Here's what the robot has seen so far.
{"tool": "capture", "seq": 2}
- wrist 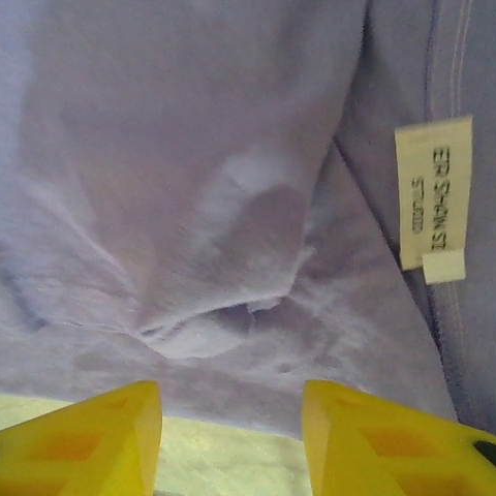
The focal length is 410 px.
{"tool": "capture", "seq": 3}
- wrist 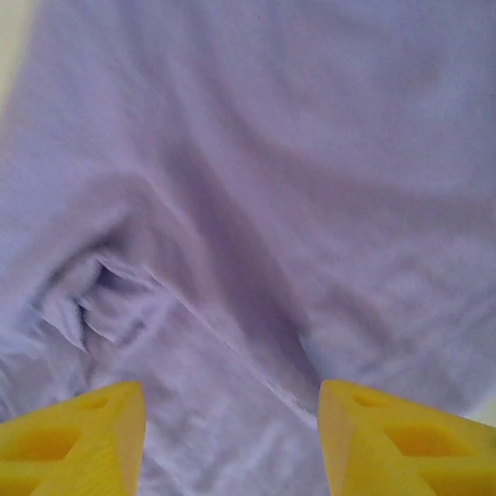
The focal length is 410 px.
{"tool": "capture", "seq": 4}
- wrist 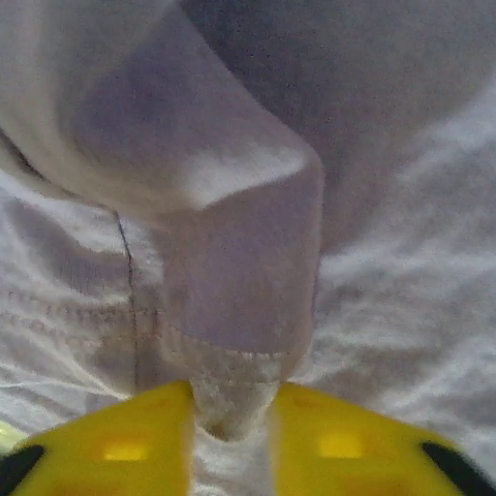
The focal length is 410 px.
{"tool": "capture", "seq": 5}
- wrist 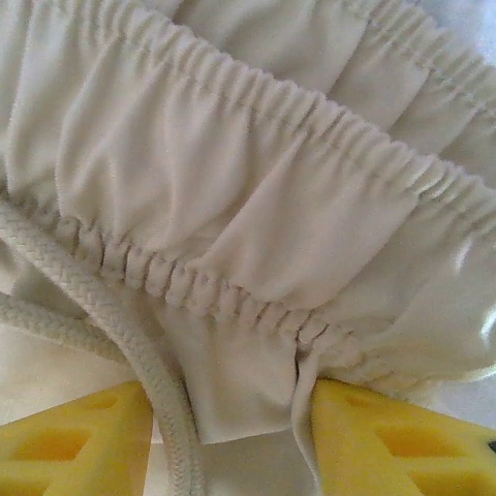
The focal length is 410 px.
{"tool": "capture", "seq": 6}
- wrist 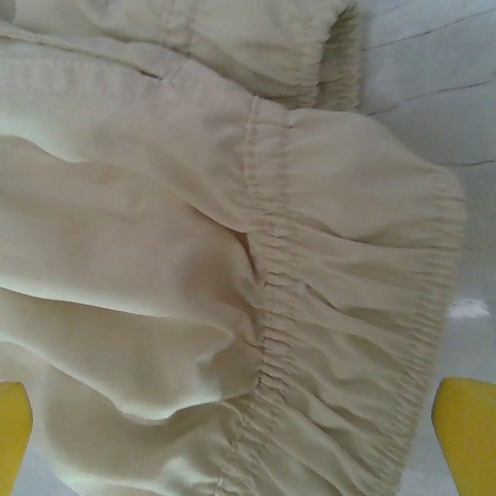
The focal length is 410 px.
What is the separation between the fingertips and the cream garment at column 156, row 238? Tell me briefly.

Close to 1.9 in.

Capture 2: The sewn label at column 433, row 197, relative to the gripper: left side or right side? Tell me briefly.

Right, as far as I can tell.

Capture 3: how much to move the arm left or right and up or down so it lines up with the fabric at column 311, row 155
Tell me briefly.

Translate 1.2 in to the right and 1.4 in up.

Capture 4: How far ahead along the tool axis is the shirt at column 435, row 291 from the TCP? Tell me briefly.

0.2 in ahead.

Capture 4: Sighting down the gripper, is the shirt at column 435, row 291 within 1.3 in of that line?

No.

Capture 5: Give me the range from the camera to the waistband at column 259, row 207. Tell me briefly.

The waistband at column 259, row 207 sits about 2.8 in away.

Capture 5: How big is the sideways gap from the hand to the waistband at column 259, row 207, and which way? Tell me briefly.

0.2 in to the right.

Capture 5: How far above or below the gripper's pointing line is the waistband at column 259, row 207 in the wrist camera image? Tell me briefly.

Estimate: 1.9 in up.

